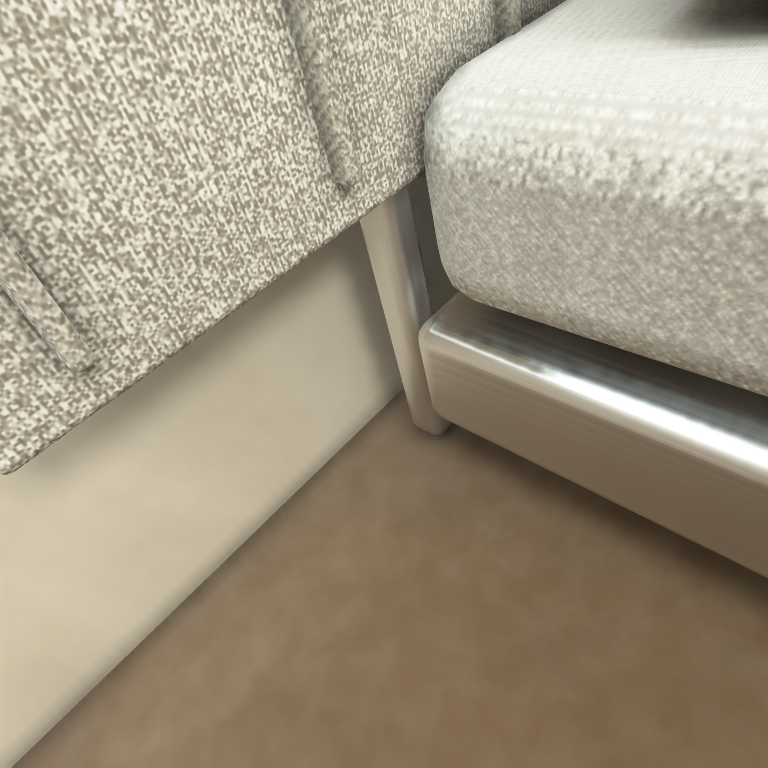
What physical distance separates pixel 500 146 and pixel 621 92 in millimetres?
106

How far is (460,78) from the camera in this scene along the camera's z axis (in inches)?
21.98

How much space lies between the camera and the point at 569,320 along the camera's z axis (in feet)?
1.935

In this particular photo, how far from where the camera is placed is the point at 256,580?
2.718 ft

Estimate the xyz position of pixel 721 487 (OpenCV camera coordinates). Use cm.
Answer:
(32.5, 10.0, 55.2)

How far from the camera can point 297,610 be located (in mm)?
782

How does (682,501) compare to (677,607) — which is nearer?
(682,501)

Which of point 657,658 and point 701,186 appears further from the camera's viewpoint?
point 657,658

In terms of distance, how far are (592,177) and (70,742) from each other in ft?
2.871

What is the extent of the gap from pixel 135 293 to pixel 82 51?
15.8 cm

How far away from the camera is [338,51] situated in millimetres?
487

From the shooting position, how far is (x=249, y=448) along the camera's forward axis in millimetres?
818

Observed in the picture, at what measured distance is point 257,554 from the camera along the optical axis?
0.860 metres

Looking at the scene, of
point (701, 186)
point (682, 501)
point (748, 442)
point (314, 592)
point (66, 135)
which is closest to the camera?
point (66, 135)

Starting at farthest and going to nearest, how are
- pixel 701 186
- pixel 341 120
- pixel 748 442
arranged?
pixel 748 442
pixel 341 120
pixel 701 186

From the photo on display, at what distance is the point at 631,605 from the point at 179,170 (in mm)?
677

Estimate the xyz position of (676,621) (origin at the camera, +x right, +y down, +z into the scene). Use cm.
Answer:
(34.3, 27.8, 67.2)

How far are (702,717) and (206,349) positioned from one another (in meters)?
0.685

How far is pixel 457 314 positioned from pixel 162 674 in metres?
0.614

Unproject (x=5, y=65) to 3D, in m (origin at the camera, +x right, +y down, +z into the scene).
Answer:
(-0.216, -0.182, 0.328)

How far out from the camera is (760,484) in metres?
0.519

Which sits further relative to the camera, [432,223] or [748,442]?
[432,223]

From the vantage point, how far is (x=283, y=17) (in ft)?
1.443
